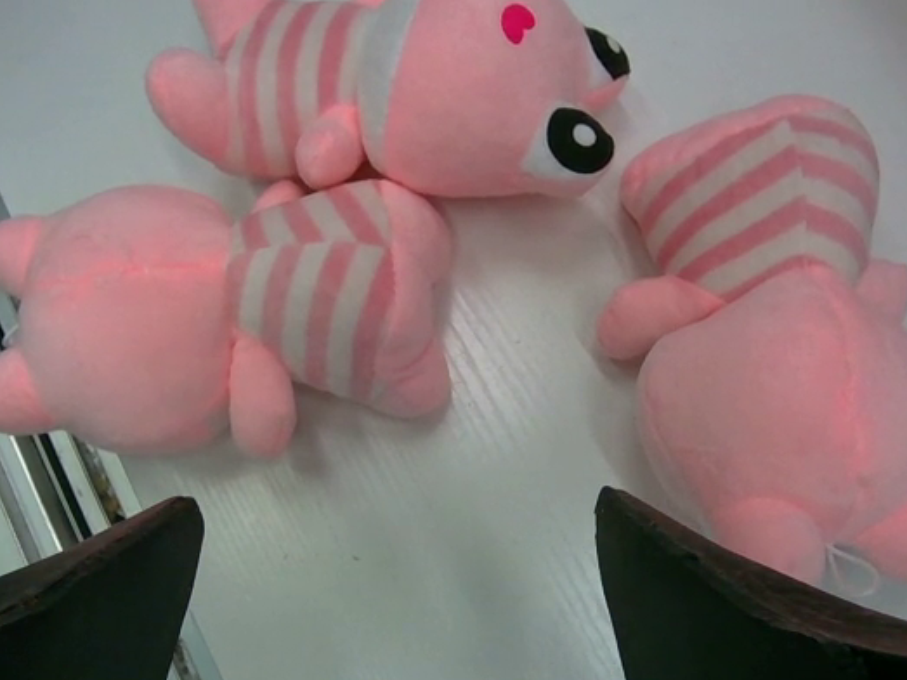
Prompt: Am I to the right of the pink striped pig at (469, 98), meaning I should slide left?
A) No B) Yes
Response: A) No

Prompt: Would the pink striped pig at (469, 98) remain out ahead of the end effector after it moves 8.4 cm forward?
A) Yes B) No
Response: A) Yes

